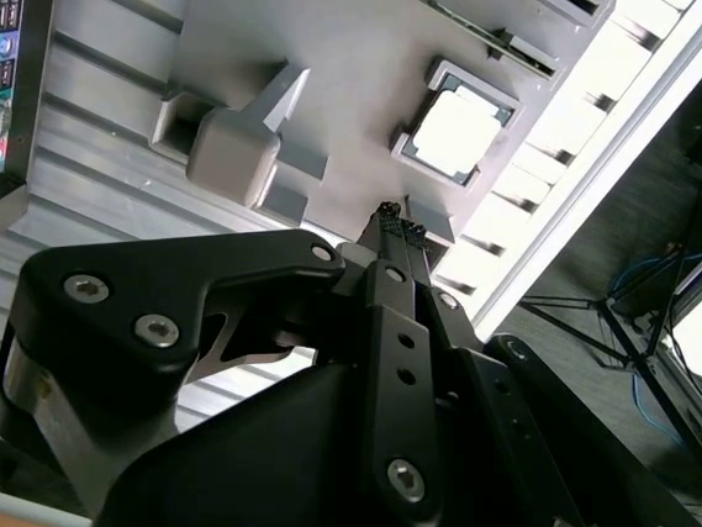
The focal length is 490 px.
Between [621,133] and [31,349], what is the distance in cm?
34.6

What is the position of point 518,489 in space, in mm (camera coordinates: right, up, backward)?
(24, -32, -69)

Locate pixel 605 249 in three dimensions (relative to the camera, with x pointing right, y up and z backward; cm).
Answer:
(67.6, 3.6, -129.3)

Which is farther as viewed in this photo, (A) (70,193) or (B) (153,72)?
(A) (70,193)

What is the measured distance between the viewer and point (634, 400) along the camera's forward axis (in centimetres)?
155.7

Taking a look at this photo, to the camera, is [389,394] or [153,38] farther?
[153,38]

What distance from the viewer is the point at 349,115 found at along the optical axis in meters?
0.31

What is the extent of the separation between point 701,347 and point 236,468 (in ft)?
5.08

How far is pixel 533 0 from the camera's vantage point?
275mm

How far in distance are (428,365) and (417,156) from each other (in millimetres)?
238

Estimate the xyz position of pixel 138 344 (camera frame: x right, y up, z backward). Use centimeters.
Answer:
(-3.0, -1.1, -6.9)

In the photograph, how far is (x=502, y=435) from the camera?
7.9cm

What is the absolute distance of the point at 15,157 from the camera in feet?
1.06

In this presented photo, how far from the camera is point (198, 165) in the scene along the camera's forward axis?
0.615 ft

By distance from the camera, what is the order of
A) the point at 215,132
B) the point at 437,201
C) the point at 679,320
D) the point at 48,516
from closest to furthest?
the point at 215,132, the point at 437,201, the point at 48,516, the point at 679,320

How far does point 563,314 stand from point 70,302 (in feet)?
4.64

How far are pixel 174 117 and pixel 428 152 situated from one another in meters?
0.16

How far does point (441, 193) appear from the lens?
0.34 meters

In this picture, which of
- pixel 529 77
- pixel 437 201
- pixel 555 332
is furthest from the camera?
pixel 555 332

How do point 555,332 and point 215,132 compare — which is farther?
point 555,332

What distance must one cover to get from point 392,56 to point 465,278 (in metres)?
0.17

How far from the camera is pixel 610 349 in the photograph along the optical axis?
107.2 centimetres

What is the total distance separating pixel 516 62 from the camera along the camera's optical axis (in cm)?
27.1
